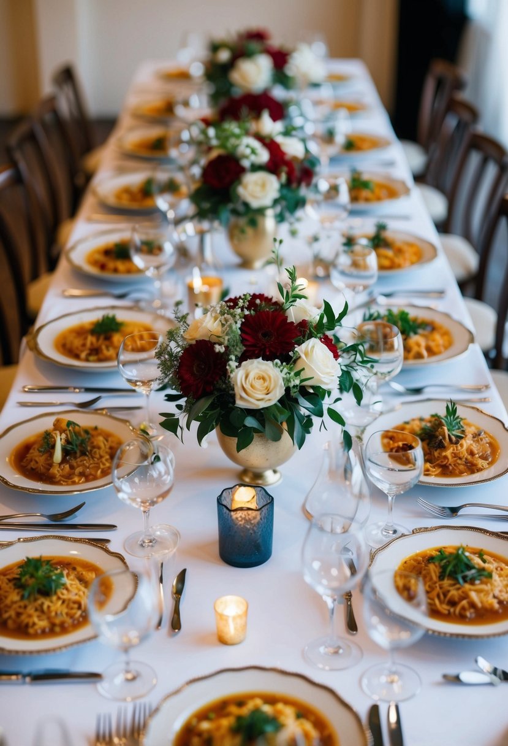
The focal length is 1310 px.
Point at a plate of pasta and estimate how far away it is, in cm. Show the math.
Pixel: (92, 335)
Endpoints: (31, 349), (168, 319)
Span in pixels = sqrt((168 - 31)^2 + (349 - 319)^2) = 140 px
Real span ≈ 25.5 cm
Distance from the camera = focal length * real span / span in pixels = 1310 * 25.5 / 140 = 238.6 cm
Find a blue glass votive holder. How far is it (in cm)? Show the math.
Pixel: (245, 525)
Endpoints: (244, 484), (246, 566)
Span in pixels = sqrt((246 - 244)^2 + (566 - 484)^2) = 82 px
Real span ≈ 11.5 cm
Distance from the camera = focal length * real span / span in pixels = 1310 * 11.5 / 82 = 183.7 cm
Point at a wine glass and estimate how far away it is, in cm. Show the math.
Pixel: (333, 580)
Endpoints: (331, 670), (334, 513)
Span in pixels = sqrt((334 - 331)^2 + (670 - 513)^2) = 157 px
Real span ≈ 19.9 cm
Distance from the camera = focal length * real span / span in pixels = 1310 * 19.9 / 157 = 166.0 cm
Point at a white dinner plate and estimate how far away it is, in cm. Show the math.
Pixel: (83, 316)
Endpoints: (30, 348), (164, 316)
Span in pixels = sqrt((164 - 30)^2 + (348 - 316)^2) = 138 px
Real span ≈ 25.4 cm
Distance from the camera = focal length * real span / span in pixels = 1310 * 25.4 / 138 = 241.1 cm
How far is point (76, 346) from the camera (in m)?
2.337
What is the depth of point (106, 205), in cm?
313.7
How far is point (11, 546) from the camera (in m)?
1.838
